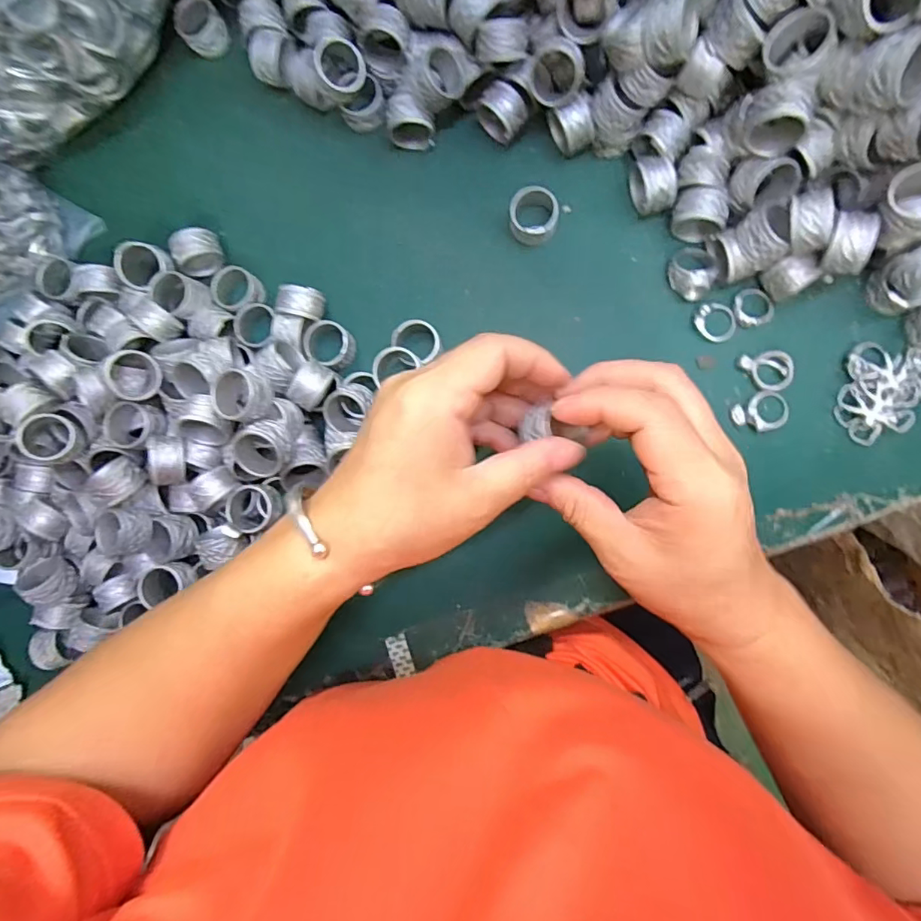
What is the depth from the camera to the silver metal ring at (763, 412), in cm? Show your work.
Opposite edges: (729, 412), (789, 412)
Physical size across the line of sight: about 3.4 cm
Size in the image = 789 - 729 = 60 px
Focal length: about 510 px
Depth = focal length * physical size / size in the image = 510 * 3.4 / 60 = 28.9 cm
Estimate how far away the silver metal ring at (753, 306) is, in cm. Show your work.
Opposite edges: (732, 308), (774, 308)
Physical size across the line of sight: about 2.4 cm
Size in the image = 774 - 732 = 42 px
Depth = focal length * physical size / size in the image = 510 * 2.4 / 42 = 29.1 cm
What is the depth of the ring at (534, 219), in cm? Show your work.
Opposite edges: (534, 184), (534, 246)
Physical size across the line of sight: about 3.6 cm
Size in the image = 246 - 184 = 62 px
Depth = focal length * physical size / size in the image = 510 * 3.6 / 62 = 29.6 cm
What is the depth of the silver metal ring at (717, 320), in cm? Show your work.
Opposite edges: (692, 325), (737, 325)
Physical size across the line of sight: about 2.6 cm
Size in the image = 737 - 692 = 45 px
Depth = focal length * physical size / size in the image = 510 * 2.6 / 45 = 29.5 cm
